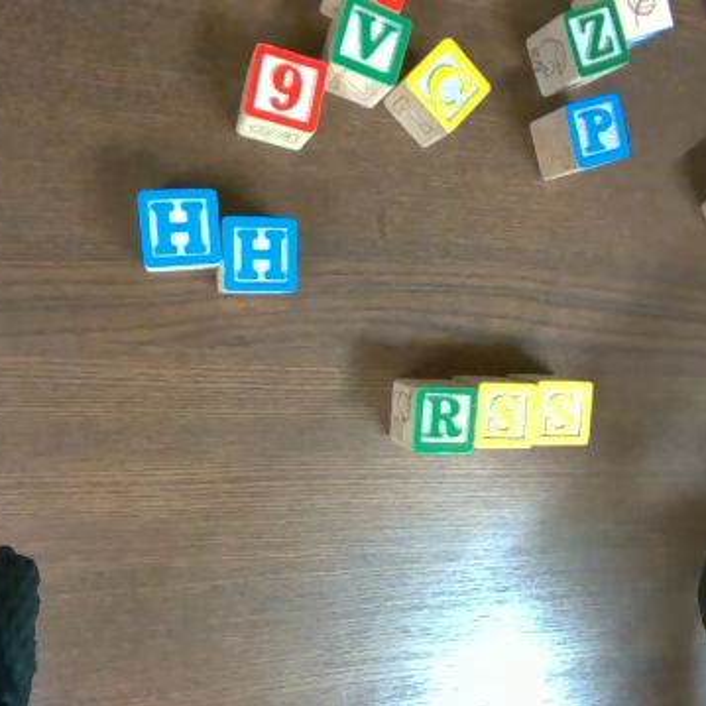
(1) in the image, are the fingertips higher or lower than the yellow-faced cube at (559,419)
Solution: The fingertips are lower in the image.
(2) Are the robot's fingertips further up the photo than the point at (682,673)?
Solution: Yes.
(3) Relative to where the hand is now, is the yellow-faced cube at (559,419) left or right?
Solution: For alignment with the yellow-faced cube at (559,419), the direction of travel is right.
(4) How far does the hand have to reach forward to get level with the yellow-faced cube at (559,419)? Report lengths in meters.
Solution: Looking down the gripper's axis, the fingertips are behind the yellow-faced cube at (559,419) by 0.191 m.
